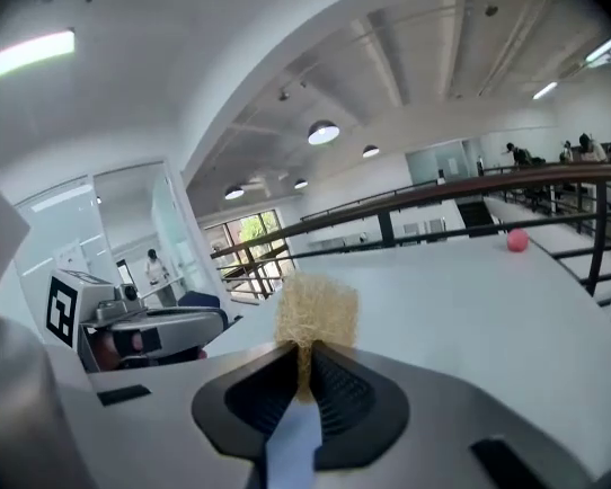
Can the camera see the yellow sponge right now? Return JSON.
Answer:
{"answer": true}
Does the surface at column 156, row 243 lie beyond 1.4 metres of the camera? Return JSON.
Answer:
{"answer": true}
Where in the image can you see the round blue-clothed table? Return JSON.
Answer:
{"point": null}
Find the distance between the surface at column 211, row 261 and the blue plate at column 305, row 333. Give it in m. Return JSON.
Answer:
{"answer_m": null}
